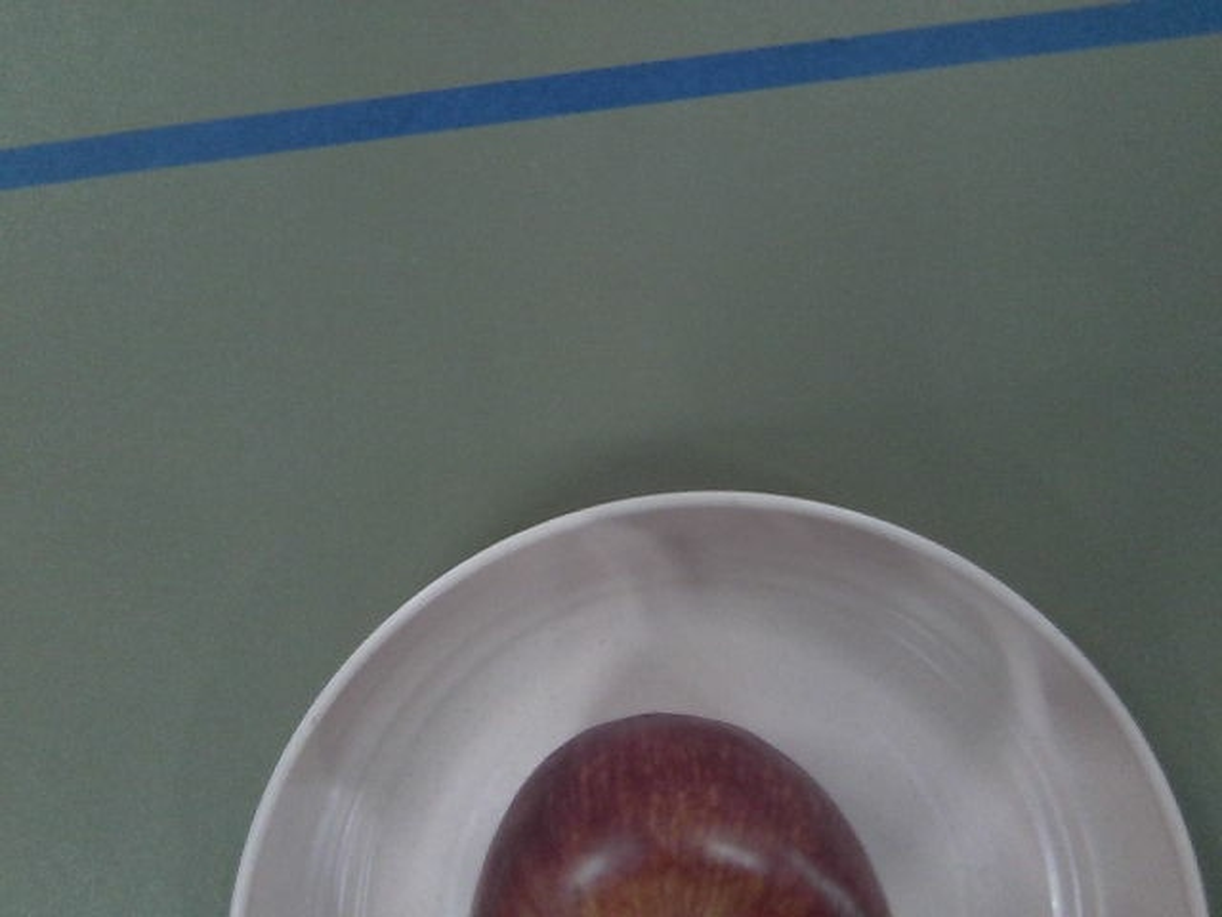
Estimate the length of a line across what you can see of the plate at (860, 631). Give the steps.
Real size ≈ 16.2 cm
Edges: (314, 704), (1121, 704)
Size in the image = 1121 − 314 = 807 px
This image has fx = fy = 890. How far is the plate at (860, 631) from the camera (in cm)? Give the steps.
Depth = focal length × real size ÷ size in the image = 890 × 16.2 ÷ 807 = 17.9 cm
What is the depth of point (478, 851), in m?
0.199
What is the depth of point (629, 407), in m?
0.204
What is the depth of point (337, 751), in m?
0.184
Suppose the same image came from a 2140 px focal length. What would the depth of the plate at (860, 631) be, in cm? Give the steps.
Depth = focal length × real size ÷ size in the image = 2140 × 16.2 ÷ 807 = 43.0 cm
